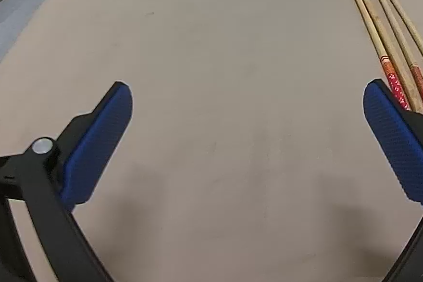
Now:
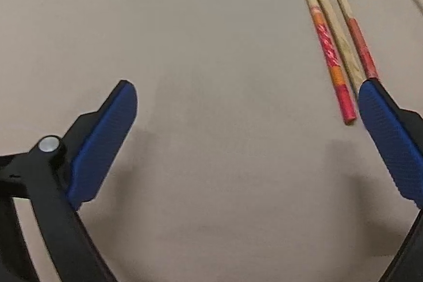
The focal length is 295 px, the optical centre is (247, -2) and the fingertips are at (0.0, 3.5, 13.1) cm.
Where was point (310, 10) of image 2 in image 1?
[380, 59]
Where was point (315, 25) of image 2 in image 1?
[385, 74]
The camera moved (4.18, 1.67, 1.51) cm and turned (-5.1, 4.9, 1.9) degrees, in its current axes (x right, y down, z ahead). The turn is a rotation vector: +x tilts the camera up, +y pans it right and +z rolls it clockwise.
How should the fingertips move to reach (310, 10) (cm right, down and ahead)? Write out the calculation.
Match in image 1: (380, 59)
Lens distortion: too large to triangulate
Depth ≈ 21.1 cm
Right of the camera = (x - centre x) * depth / focal length = (310 - 247) * 21.1 / 295 = 4.5 cm
Down from the camera = (y - centre y) * depth / focal length = (10 - (-2)) * 21.1 / 295 = 0.9 cm
Offset = (right, down, depth) - fingertips = (4.5, 0.9, 21.1) - (0.0, 3.5, 13.1) = (4.5, -2.6, 8.0) cm
Between the fingers? no
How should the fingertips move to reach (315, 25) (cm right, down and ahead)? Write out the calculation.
Match in image 1: (385, 74)
Lens distortion: too large to triangulate
Depth ≈ 20.0 cm
Right of the camera = (x - centre x) * depth / focal length = (315 - 247) * 20.0 / 295 = 4.6 cm
Down from the camera = (y - centre y) * depth / focal length = (25 - (-2)) * 20.0 / 295 = 1.8 cm
Offset = (right, down, depth) - fingertips = (4.6, 1.8, 20.0) - (0.0, 3.5, 13.1) = (4.6, -1.7, 6.9) cm
Between the fingers? no
